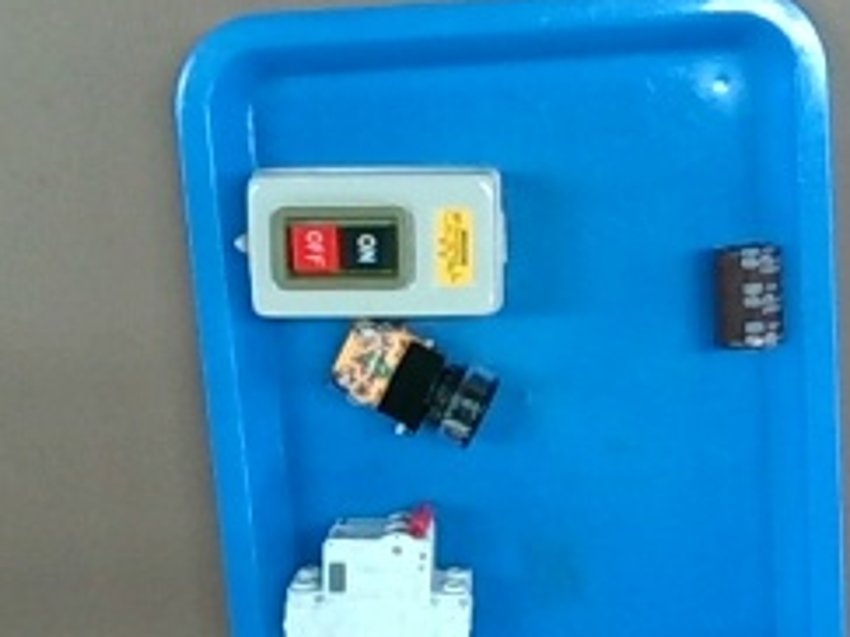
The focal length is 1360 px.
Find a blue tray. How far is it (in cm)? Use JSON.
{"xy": [645, 498], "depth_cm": 60.0}
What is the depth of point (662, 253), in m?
0.580
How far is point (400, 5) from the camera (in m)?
0.561
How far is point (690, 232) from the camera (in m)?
0.578
